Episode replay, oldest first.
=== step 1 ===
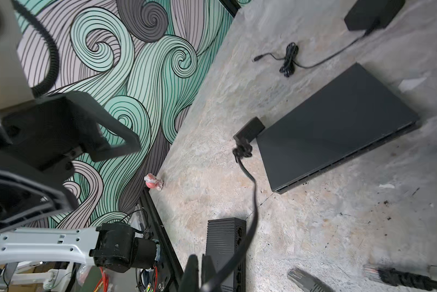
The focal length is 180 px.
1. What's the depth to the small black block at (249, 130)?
12.9 inches
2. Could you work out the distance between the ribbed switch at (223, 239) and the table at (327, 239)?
5.5 inches
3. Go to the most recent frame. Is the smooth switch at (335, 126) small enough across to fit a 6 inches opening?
yes
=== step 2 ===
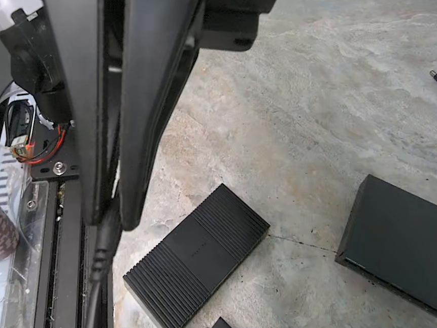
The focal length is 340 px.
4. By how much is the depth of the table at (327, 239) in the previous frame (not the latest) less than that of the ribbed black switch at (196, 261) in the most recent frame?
4.6 inches
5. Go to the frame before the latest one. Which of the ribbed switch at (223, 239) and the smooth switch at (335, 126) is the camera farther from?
the ribbed switch
